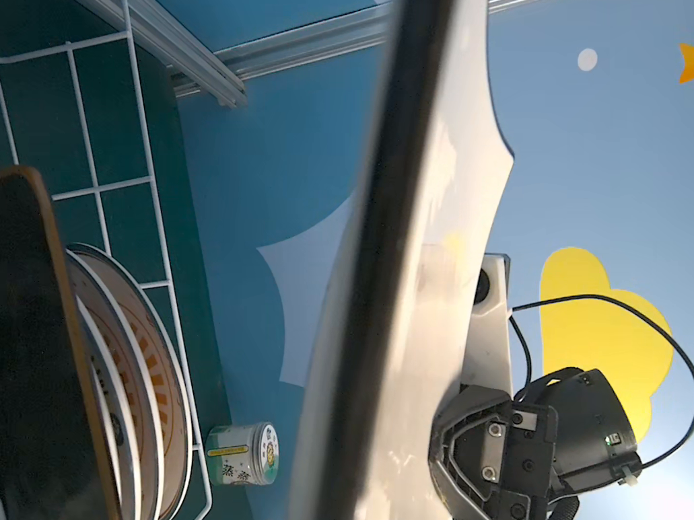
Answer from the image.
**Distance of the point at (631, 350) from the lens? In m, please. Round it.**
0.68 m.

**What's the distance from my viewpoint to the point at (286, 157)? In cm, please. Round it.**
74 cm.

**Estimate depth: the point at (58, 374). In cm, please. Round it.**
15 cm.

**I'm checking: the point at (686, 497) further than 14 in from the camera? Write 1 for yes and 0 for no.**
1

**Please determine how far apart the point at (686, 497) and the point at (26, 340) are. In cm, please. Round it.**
87 cm.

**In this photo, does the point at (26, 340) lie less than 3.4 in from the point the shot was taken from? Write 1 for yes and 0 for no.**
0

